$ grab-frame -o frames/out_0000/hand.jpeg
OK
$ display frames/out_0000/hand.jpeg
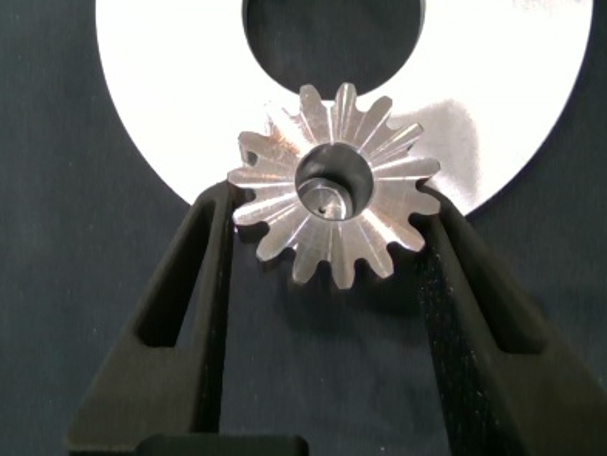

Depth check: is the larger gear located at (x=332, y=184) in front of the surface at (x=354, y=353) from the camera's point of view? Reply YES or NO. YES
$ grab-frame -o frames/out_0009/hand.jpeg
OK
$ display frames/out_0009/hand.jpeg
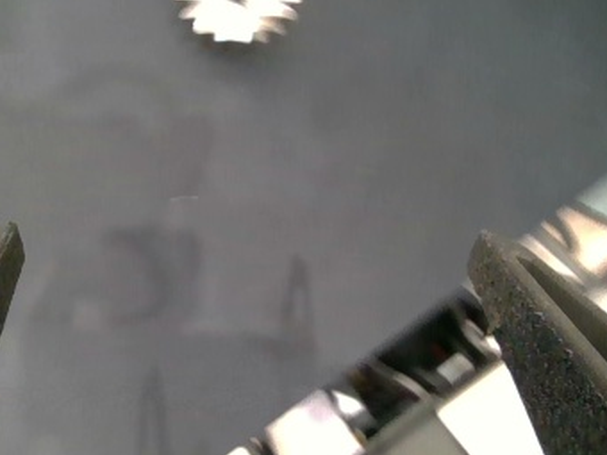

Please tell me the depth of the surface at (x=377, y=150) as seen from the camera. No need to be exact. 288 mm
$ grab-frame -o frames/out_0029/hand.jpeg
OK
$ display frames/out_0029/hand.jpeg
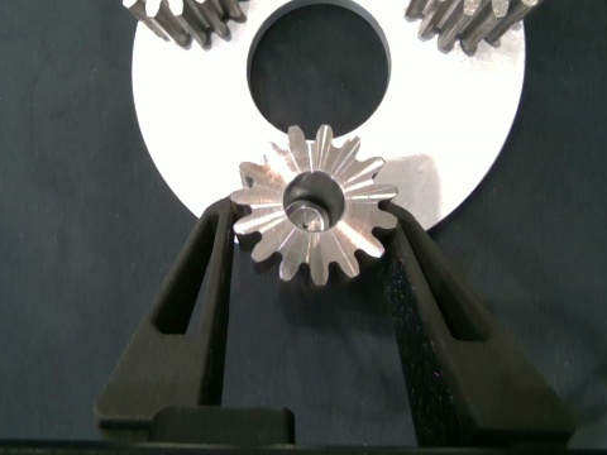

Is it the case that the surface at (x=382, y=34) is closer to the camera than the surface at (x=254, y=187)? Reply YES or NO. NO
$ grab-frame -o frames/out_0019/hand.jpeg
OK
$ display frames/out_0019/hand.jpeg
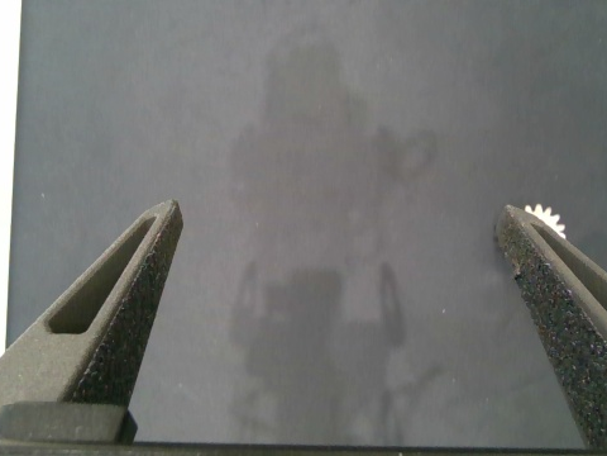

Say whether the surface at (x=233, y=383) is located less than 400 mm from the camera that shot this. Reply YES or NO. YES
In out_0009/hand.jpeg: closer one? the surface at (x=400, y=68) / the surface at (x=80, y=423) The surface at (x=80, y=423)
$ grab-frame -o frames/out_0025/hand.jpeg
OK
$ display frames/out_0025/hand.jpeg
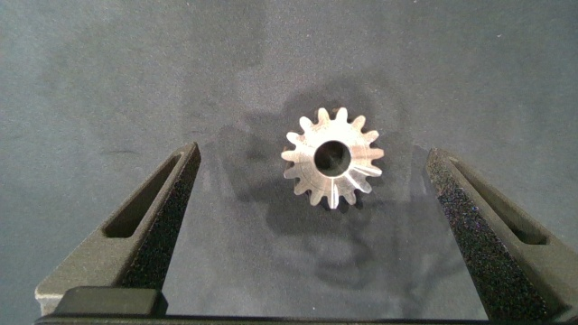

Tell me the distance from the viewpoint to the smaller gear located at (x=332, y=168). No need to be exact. 133 mm
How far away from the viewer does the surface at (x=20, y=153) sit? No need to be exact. 146 mm
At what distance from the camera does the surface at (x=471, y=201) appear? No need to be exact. 91 mm
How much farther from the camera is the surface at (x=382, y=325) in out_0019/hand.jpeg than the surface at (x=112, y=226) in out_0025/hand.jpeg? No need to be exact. 245 mm
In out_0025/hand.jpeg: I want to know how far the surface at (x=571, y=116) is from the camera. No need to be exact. 140 mm
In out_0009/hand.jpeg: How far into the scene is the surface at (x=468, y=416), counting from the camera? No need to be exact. 307 mm
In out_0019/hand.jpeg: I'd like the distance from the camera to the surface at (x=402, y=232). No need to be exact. 330 mm
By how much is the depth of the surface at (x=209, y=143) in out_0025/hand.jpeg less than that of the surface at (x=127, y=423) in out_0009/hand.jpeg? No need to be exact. 107 mm
